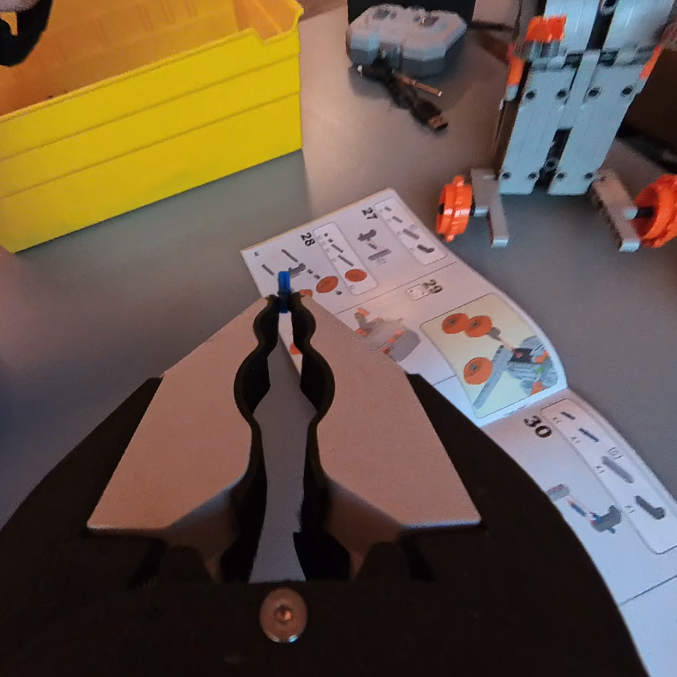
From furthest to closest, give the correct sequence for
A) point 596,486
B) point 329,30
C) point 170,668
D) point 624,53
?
1. point 329,30
2. point 624,53
3. point 596,486
4. point 170,668

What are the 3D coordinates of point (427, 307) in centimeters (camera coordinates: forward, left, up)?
(24.5, -5.0, 1.8)

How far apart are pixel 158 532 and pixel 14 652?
2.1 centimetres

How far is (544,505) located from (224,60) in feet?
1.00

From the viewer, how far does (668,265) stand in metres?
0.27

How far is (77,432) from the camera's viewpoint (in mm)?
225

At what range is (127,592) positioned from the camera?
0.05 metres

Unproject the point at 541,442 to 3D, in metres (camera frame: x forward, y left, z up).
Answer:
(0.208, -0.096, -0.050)

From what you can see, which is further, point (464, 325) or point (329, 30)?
point (329, 30)

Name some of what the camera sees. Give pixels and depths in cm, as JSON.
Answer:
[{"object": "open instruction booklet", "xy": [408, 324], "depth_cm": 23.9}, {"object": "model", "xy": [589, 80], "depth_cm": 23.7}, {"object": "small blue pin", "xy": [283, 283], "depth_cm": 15.2}, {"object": "yellow bin", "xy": [123, 106], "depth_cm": 25.2}]

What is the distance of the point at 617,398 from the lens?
0.735 feet

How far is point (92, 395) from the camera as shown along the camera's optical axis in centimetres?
23.7

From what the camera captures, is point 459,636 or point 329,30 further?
point 329,30

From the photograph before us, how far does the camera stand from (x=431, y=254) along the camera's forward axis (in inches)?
10.83

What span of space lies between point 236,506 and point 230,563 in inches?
5.79

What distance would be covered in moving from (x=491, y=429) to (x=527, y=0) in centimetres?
23.1

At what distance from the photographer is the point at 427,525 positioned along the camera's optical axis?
6.7cm

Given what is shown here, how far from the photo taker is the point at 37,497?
6.3 cm
